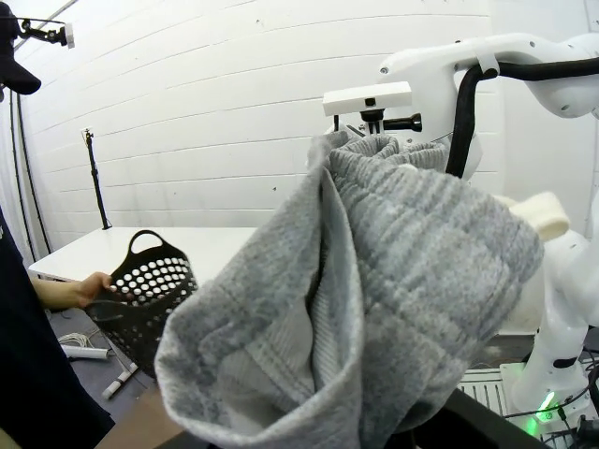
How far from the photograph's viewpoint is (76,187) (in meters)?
2.248

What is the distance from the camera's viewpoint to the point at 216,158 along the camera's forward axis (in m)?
1.837

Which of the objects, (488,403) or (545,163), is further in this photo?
(545,163)

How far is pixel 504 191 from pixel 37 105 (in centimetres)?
342.0

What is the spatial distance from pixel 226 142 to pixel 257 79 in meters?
0.390

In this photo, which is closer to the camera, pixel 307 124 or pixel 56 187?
pixel 307 124

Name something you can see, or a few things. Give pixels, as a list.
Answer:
- black mesh basket (145, 295)

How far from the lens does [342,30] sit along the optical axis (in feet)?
4.806

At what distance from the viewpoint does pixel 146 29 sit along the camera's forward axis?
1.703 meters

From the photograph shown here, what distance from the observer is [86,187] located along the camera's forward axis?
7.240ft

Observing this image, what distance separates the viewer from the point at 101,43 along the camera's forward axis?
5.911 feet

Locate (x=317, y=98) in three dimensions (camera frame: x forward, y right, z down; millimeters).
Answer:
(1606, 96, -652)

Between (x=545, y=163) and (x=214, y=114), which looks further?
(x=214, y=114)

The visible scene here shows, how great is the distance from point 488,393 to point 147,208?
209.9 centimetres

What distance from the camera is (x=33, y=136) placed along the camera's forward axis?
2.256 meters

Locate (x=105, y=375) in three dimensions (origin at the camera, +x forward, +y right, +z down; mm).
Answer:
(1660, -1152, 873)

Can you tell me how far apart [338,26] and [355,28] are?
0.278 ft

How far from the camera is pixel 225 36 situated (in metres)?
1.621
